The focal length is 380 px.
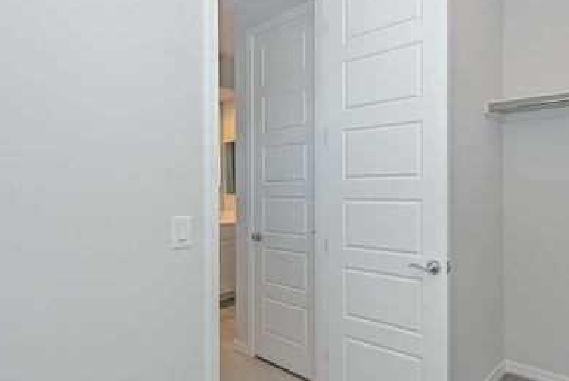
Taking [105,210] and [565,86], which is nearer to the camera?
[105,210]

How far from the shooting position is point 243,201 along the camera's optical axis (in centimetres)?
303

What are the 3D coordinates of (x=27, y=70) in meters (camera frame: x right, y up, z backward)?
(-0.72, 0.35, -1.23)

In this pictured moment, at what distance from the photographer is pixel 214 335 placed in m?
1.63

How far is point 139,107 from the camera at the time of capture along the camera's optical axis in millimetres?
1438

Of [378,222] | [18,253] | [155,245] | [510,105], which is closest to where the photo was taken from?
[18,253]

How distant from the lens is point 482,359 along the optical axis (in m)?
2.17

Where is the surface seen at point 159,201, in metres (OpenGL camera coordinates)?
(-0.43, -0.04, -1.48)

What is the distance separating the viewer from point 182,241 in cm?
153

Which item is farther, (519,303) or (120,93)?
(519,303)

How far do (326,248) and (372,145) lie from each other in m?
0.64

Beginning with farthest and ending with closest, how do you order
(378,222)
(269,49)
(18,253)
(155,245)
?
(269,49)
(378,222)
(155,245)
(18,253)

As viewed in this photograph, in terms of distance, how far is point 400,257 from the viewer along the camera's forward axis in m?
1.73

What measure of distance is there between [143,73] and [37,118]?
1.19 feet

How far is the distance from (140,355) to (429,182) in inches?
51.3

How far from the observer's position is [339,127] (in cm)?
200

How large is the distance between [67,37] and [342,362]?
1.84 meters

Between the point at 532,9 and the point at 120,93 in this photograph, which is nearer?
the point at 120,93

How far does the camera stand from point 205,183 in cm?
159

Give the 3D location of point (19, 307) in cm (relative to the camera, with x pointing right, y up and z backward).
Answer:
(-73, -33, -122)

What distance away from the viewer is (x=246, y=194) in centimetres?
300

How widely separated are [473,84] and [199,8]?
149 cm

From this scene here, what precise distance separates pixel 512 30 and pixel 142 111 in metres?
2.35
